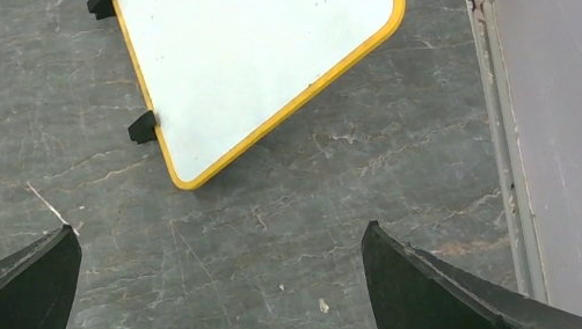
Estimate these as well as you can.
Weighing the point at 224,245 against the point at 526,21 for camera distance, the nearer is the point at 224,245.
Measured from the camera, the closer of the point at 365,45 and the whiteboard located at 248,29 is the point at 365,45.
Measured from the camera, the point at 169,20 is 418 mm away.
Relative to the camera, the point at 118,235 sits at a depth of 387 mm.
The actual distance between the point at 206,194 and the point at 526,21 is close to 342 mm.
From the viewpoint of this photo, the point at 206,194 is 411 mm away.
